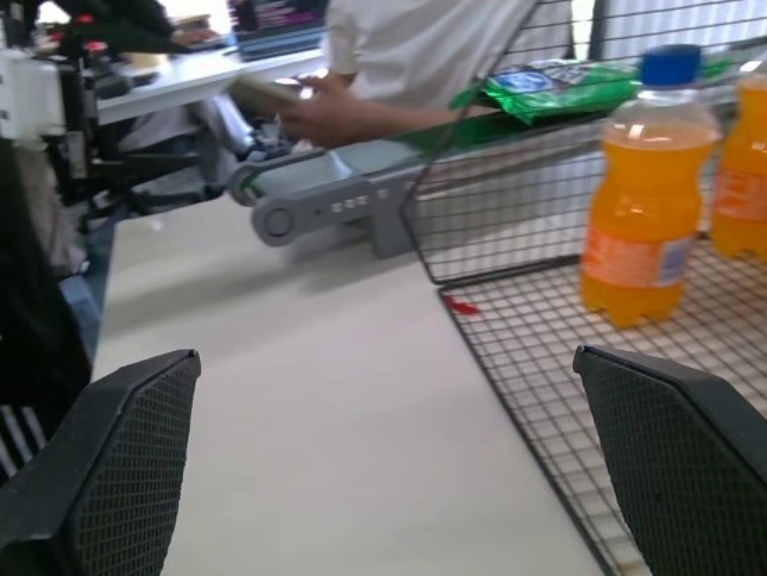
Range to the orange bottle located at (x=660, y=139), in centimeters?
28.7cm

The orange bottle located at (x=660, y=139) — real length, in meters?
0.159m

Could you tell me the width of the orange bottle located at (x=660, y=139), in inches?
2.0in

